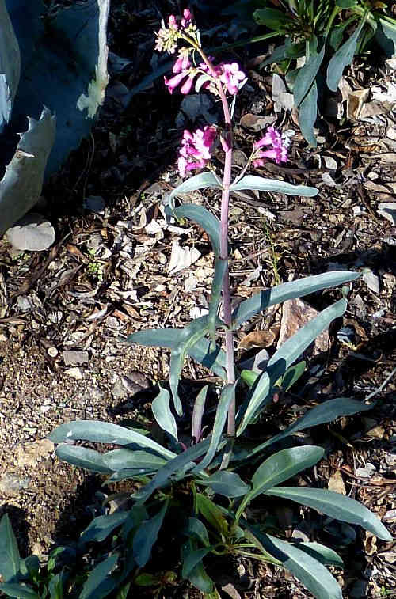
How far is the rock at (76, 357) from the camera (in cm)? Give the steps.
Opposite edges: (62, 357), (89, 359)
Real span ~ 8.7 cm
Span in pixels = sqrt((89 - 62)**2 + (359 - 357)**2) = 27 px
Focal length ~ 740 px
Distance = focal length * real span / span in pixels = 740 * 8.7 / 27 = 238.4 cm
